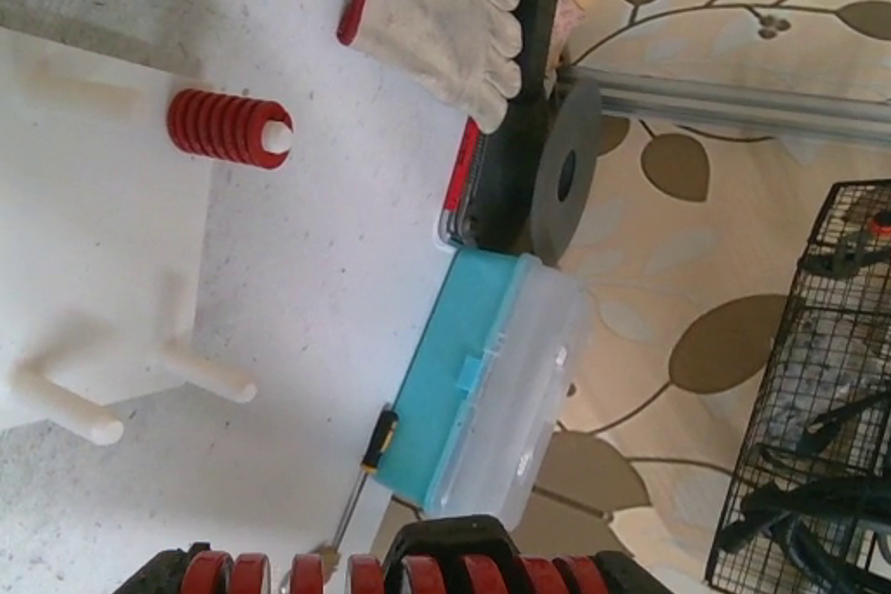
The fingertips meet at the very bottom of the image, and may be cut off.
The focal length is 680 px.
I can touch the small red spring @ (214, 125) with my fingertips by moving 3.4 inches to the left, 1.3 inches up and 9.6 inches forward.
